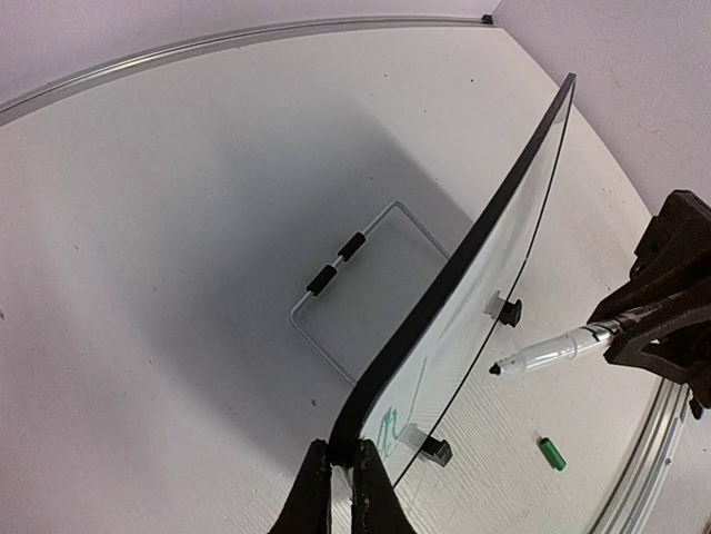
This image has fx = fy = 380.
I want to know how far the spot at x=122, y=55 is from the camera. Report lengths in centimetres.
It's about 34.4 cm away.

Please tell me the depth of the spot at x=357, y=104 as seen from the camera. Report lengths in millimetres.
About 412 mm from the camera.

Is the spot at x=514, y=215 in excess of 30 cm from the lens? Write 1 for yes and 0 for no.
0

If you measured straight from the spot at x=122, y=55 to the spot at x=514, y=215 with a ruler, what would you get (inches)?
~17.5 in

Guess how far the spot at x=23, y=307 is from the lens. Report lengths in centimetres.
I'd say 21.5 cm.

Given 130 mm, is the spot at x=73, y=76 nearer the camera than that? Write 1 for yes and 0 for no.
0

